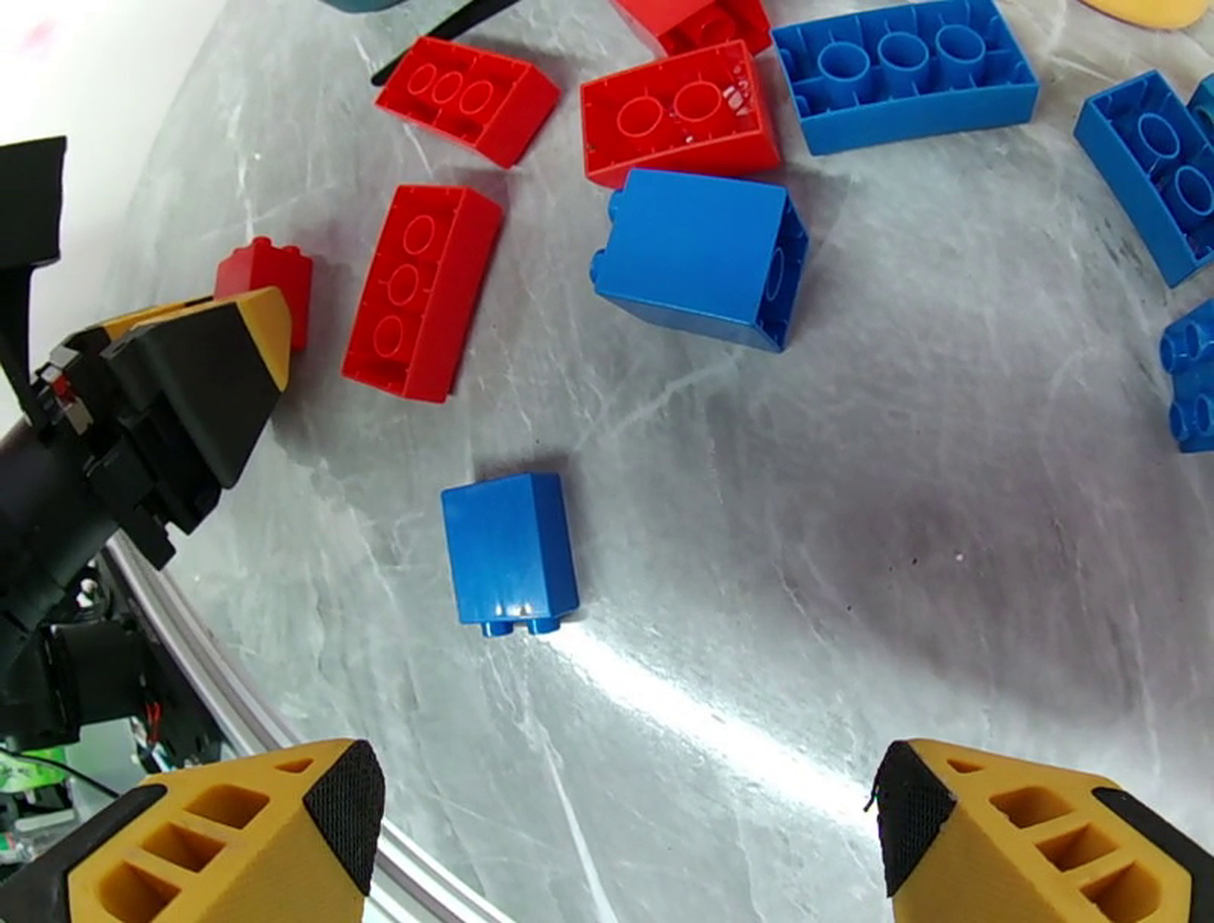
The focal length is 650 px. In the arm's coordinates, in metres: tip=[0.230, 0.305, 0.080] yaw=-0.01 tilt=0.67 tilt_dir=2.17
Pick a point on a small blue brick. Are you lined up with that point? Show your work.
Small blue brick: pixel (507, 527)
Going straight down, the gripper lands at: (748, 672)
Offset right in the picture: about -0.060 m
Offset up in the picture: about 0.037 m
Picture right, in the arm's axes = (cos(yaw), sin(yaw)) = (cos(-0.01), sin(-0.01)) = (1.000, -0.010)
Picture up, in the arm's axes = (-sin(yaw), cos(yaw)) = (0.010, 1.000)
Move = offset right * picture right + offset up * picture up = -0.060 * (1.000, -0.010) + 0.037 * (0.010, 1.000) = (-0.060, 0.038) m
Goal = tip + move = (0.230, 0.305) + (-0.060, 0.038) = (0.170, 0.343) m
Distance to move = sqrt((-0.060)^2 + 0.038^2) = 0.071 m
Lined up (within 0.02 m)? 0.071 >= 0.02, so no
